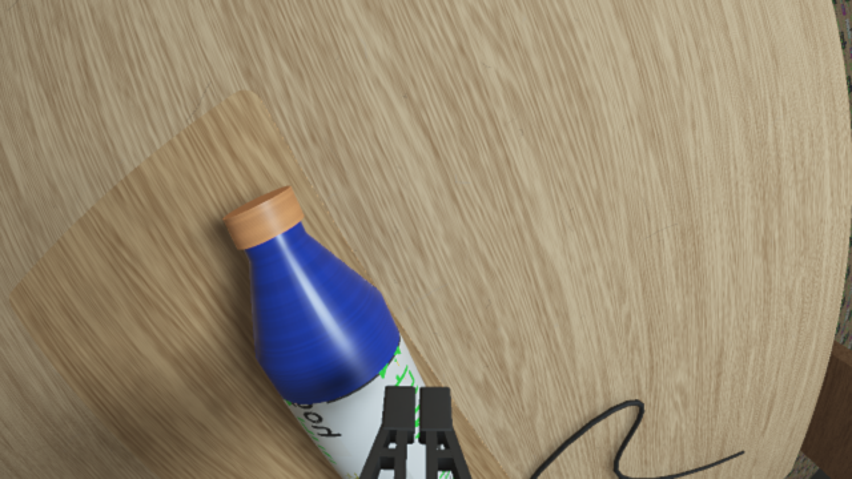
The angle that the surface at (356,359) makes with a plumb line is 62°.
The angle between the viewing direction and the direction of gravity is 20°.
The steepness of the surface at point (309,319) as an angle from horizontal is 28°.
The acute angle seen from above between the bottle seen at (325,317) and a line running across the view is 70°.
